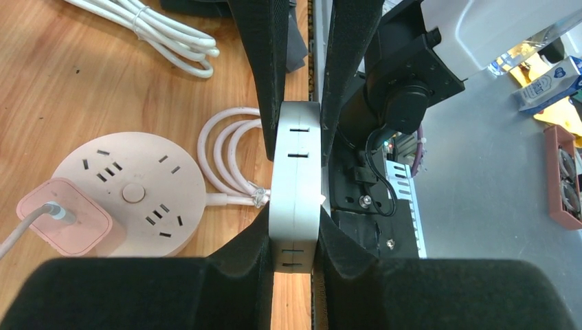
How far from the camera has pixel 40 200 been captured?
0.15 meters

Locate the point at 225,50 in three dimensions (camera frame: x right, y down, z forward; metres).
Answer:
(-0.074, -0.129, 0.338)

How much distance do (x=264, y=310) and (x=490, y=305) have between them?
0.05m

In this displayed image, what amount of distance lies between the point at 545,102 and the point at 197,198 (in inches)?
24.71

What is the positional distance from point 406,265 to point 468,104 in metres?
0.56

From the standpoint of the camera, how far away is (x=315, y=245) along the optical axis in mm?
97

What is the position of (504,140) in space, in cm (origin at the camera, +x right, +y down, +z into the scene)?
(36.3, -4.1, 49.3)

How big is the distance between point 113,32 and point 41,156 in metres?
0.14

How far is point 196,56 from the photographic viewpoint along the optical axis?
28.4 centimetres

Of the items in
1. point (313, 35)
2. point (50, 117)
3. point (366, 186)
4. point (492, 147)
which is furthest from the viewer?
point (492, 147)

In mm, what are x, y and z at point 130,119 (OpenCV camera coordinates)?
(-141, -40, 262)

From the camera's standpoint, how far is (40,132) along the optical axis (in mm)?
231

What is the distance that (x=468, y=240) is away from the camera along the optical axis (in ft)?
1.18

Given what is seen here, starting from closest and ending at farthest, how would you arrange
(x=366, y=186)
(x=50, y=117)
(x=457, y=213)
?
(x=50, y=117) < (x=366, y=186) < (x=457, y=213)

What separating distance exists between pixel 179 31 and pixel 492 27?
0.26 meters

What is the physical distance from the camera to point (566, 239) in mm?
443

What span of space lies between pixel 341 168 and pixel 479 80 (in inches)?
16.20

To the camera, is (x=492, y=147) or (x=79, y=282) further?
(x=492, y=147)

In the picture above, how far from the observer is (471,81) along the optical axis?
0.54 m

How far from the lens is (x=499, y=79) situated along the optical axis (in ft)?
1.91

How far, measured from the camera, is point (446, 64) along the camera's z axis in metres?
0.22

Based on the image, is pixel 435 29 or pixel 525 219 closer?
pixel 435 29

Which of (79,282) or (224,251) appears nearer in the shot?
(79,282)
